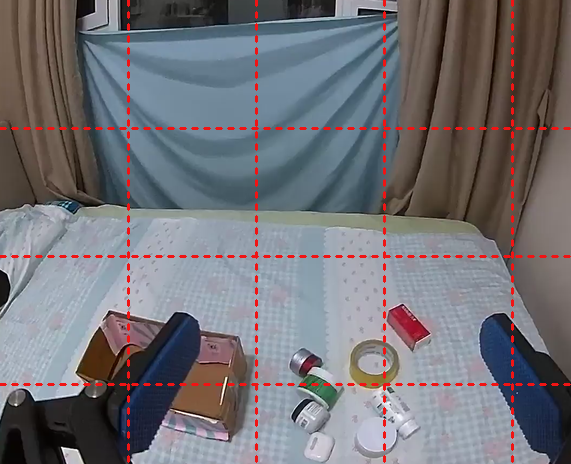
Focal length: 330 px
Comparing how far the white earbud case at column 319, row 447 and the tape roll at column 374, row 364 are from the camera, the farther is the tape roll.
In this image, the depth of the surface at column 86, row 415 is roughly 6.0cm.
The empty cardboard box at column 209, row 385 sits 60.9cm from the camera.
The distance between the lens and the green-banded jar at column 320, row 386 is 55.7cm.
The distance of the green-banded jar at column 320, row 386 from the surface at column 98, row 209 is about 111.8cm.
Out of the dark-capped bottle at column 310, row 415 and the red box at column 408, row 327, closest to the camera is the dark-capped bottle.
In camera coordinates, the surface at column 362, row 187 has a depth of 129.9cm.
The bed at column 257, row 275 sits 88.1cm from the camera.
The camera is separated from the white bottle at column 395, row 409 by 52.7cm.
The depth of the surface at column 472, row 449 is 43.7cm.
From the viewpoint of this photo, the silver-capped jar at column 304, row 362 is 61.6cm away.
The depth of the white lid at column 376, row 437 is 48.2cm.
